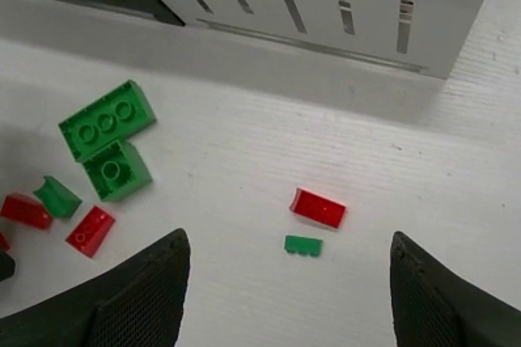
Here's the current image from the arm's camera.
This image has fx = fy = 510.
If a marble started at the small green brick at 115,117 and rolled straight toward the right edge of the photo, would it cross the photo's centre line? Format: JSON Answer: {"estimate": "yes"}
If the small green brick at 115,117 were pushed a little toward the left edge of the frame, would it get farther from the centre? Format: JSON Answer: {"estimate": "yes"}
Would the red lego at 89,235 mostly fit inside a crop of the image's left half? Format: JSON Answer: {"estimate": "yes"}
